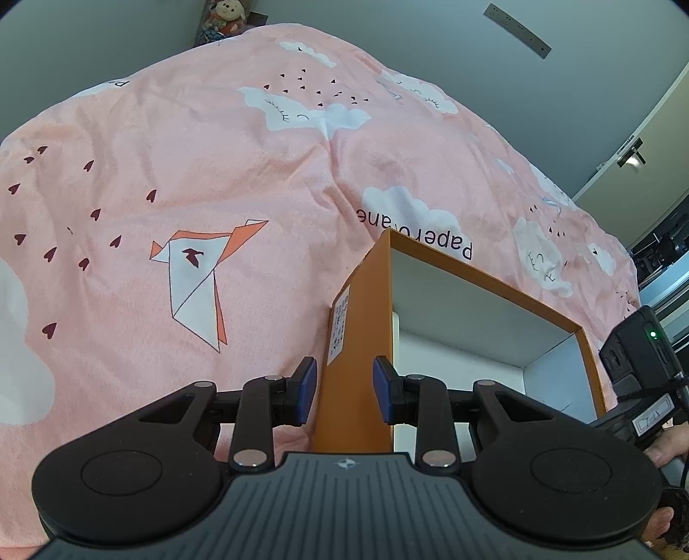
- I'm checking: the spot at pixel <380, 348> further than 7.7 cm from the camera?
(1) No
(2) Yes
- 2
- What depth does the camera see the spot at pixel <222, 258> at?
(1) 25.5 cm
(2) 50.0 cm
- 1
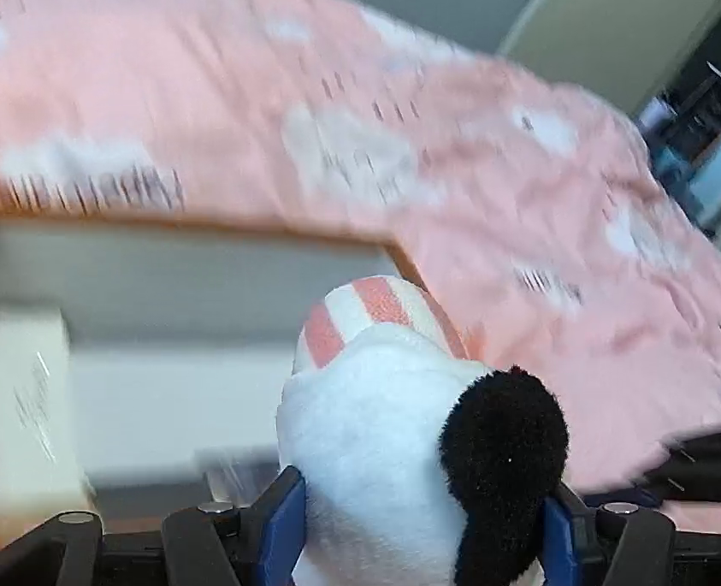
- I'm checking: the white plush at <386, 441> further than 7 cm from the camera?
(1) No
(2) Yes
- 2
- What depth does the camera see the spot at pixel <397, 353> at?
(1) 7.5 cm
(2) 14.7 cm
- 2
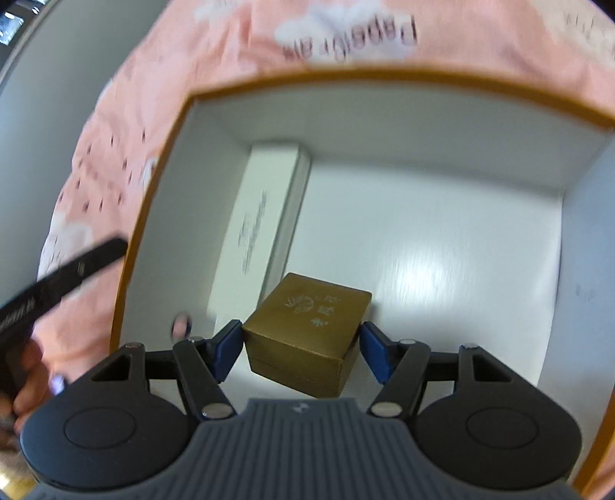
- I'm checking: the small gold box at <307, 319> further than 28 cm from the camera?
(1) No
(2) Yes
- 1
- What depth does the camera see the long white box at <257, 227> at?
(1) 22.8 cm
(2) 6.3 cm
(3) 12.0 cm
- 1
